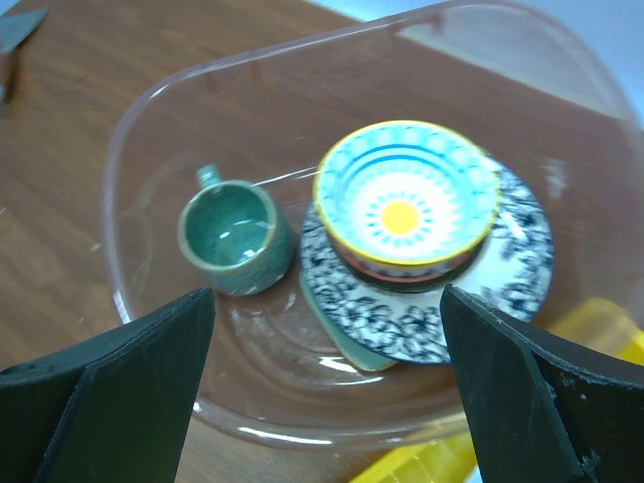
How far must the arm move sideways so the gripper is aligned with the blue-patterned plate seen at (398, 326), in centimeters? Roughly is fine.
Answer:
6 centimeters right
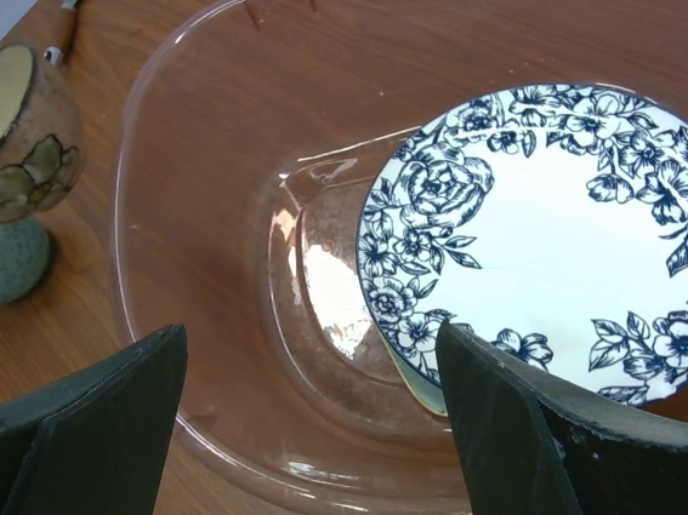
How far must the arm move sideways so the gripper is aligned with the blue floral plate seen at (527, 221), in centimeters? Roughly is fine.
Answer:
13 centimeters right
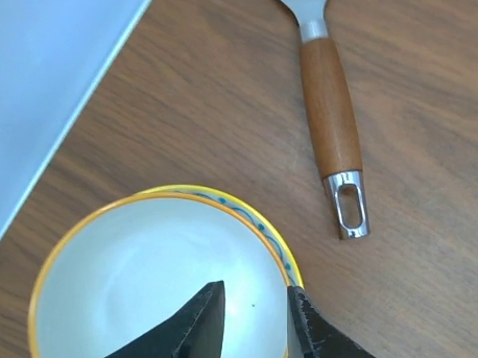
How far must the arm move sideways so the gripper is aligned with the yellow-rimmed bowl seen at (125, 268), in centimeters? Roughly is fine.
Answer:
6 centimeters left
